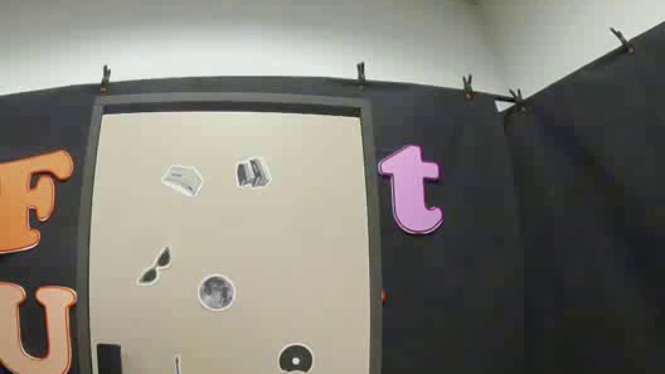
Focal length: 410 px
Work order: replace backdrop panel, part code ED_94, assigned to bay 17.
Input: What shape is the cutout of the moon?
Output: Round, like a circle.
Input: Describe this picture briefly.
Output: A beige door with black-and-white picture cutouts stuck on it stands between black curtains, with large colourful letters on either side.
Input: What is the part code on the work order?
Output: The part code is ED_94.
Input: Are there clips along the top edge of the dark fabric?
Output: Yes, several clips can be seen along its top edge.
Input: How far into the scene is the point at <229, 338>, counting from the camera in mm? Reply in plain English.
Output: The camera is 444 millimeters from the point at <229, 338>.
